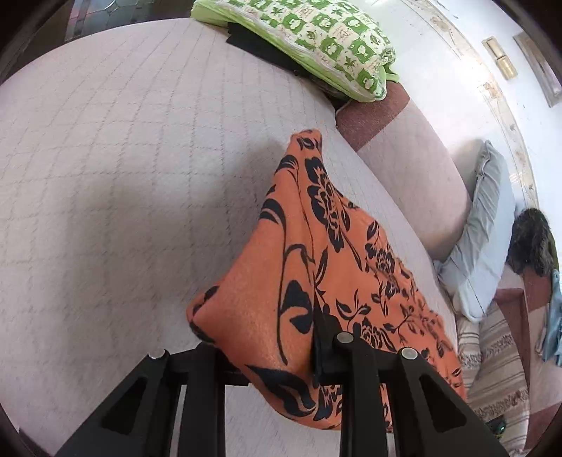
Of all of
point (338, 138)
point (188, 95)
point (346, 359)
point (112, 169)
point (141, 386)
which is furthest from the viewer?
point (338, 138)

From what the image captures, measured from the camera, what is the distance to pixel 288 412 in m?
0.068

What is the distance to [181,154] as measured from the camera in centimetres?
16.0

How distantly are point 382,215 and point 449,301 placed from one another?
0.481 metres

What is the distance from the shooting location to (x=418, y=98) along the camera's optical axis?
0.554 metres

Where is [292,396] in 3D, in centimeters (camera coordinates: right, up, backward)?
(0.5, -5.9, -6.6)

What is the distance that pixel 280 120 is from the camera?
0.911 ft

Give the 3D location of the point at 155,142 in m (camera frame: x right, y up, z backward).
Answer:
(-0.106, 0.083, -0.148)

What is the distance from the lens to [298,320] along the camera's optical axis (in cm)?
7.8

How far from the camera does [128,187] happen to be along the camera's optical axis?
4.89 inches

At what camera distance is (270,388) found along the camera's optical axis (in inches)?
2.50

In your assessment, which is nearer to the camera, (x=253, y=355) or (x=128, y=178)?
(x=253, y=355)

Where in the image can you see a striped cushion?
(492,359)

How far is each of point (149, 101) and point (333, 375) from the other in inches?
10.17

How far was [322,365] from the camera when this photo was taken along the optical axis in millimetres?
68

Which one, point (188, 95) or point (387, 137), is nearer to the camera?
point (188, 95)

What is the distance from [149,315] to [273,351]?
9.7 cm

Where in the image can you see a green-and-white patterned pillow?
(316, 39)

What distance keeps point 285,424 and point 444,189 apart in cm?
65.3

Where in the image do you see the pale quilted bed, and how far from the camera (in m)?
(123, 176), 0.123 m
